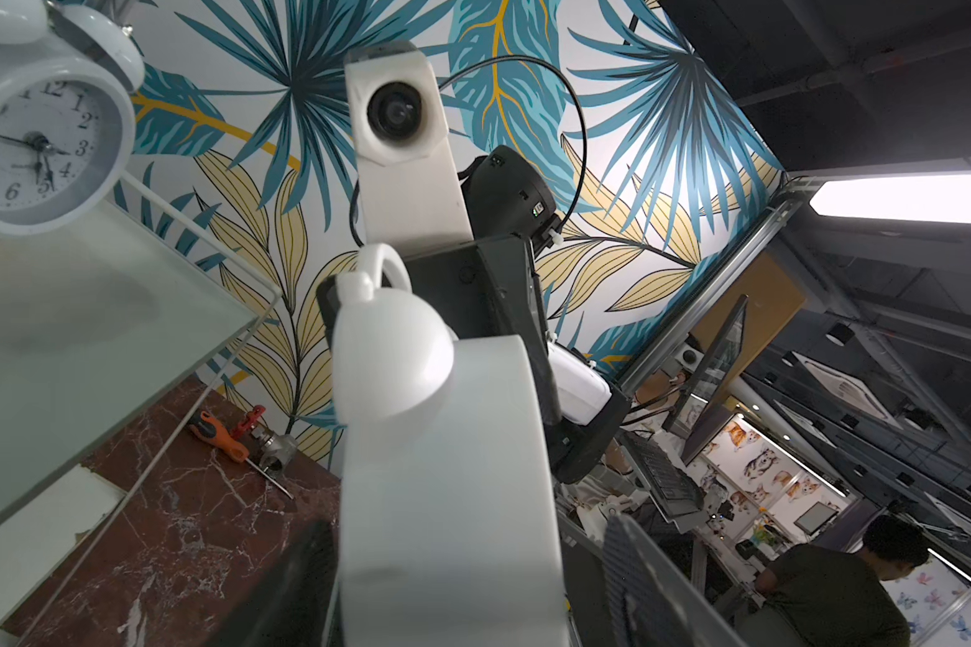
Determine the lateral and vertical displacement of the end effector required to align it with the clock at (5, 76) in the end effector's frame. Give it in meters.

0.163 m left, 0.087 m up.

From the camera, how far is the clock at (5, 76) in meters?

About 0.147 m.

